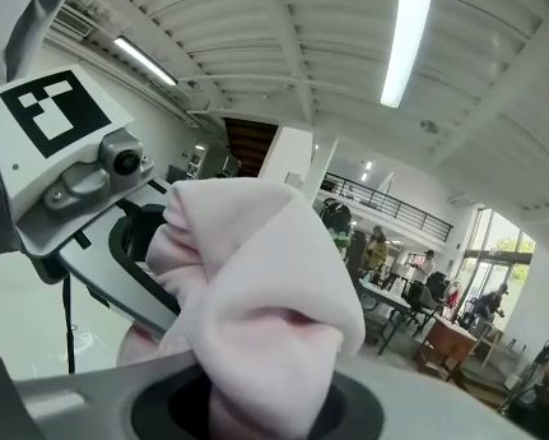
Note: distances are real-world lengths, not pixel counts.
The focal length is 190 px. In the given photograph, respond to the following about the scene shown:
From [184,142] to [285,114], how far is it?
9.731 ft

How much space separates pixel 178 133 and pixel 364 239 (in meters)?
4.792

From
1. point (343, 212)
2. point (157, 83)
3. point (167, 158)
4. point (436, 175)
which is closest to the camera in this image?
point (343, 212)

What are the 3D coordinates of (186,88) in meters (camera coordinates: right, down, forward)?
(-1.551, -2.448, 3.033)

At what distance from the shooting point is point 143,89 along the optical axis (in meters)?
2.815

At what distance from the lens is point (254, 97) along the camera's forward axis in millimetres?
3072

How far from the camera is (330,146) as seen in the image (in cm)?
279.3

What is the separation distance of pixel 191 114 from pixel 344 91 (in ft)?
10.642

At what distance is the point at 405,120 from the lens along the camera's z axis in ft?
6.884

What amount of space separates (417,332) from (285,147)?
4.038 m

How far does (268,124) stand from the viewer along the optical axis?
3.652 m

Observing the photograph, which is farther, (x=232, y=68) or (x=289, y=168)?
(x=289, y=168)

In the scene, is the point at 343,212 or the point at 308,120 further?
the point at 308,120

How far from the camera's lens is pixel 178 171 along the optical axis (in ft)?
15.071

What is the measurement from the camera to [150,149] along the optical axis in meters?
3.806

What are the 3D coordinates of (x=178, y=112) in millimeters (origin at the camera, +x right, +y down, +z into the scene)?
(-2038, -2402, 3736)

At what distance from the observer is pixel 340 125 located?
2758 millimetres
